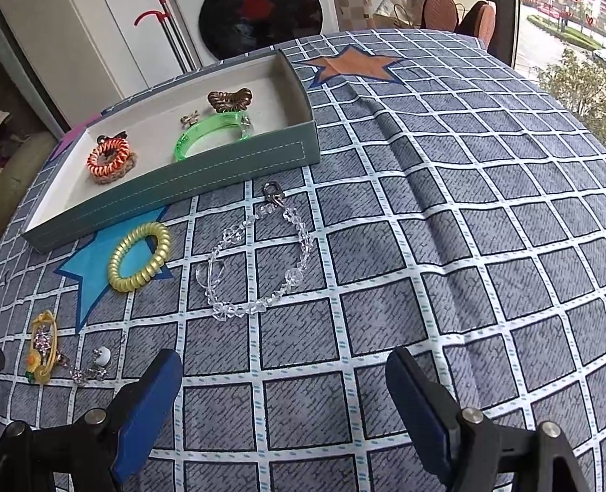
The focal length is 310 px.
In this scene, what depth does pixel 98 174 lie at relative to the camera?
264 millimetres

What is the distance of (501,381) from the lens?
0.112 m

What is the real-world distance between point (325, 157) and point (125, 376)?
7.85 inches

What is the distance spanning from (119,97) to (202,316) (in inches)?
42.72

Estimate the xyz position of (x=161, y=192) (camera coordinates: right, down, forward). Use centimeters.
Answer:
(-10.6, -4.2, 21.3)

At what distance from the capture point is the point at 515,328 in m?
0.125

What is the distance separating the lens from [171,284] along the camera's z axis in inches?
7.02

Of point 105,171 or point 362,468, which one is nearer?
point 362,468

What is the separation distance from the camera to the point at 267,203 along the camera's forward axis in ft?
0.669

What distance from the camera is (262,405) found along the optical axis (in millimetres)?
127

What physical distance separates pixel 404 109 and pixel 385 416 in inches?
9.86

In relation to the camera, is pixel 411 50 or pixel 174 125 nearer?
pixel 174 125

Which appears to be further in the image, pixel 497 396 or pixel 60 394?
pixel 60 394

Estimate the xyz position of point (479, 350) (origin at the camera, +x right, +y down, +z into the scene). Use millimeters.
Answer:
(85, 47, 123)

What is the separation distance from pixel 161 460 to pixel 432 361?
0.139 m

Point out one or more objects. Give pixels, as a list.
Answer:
- clear crystal bead chain [261, 256]

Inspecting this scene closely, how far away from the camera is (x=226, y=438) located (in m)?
0.118

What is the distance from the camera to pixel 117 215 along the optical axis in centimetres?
22.0
